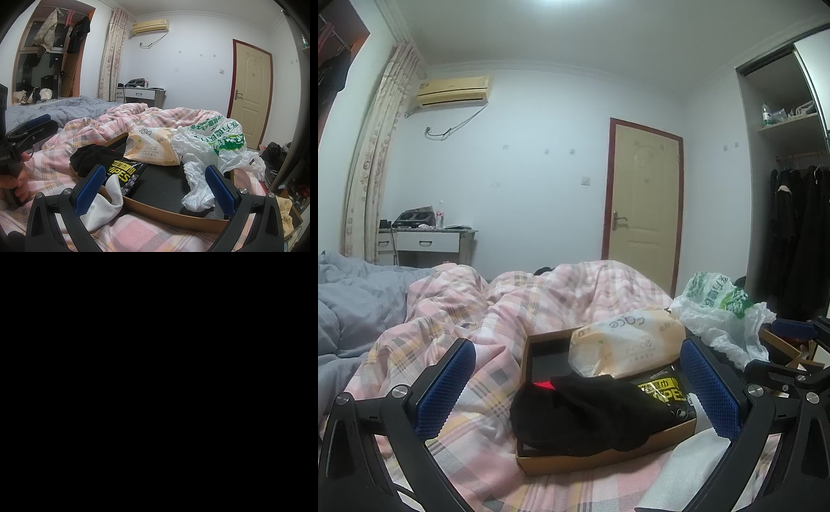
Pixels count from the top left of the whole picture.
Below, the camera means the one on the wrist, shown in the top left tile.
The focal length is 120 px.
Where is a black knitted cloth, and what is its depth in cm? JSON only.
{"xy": [93, 157], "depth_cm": 19.7}
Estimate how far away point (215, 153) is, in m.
0.172
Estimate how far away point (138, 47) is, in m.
2.095
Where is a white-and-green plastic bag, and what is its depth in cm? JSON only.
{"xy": [211, 154], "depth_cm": 17.6}
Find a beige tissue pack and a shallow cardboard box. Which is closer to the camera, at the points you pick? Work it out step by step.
Beige tissue pack: pixel (152, 149), depth ≈ 26.6 cm
Shallow cardboard box: pixel (174, 210), depth ≈ 14.1 cm
Depths: 14.1 < 26.6
Closer to the camera: shallow cardboard box
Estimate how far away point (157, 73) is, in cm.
215.8
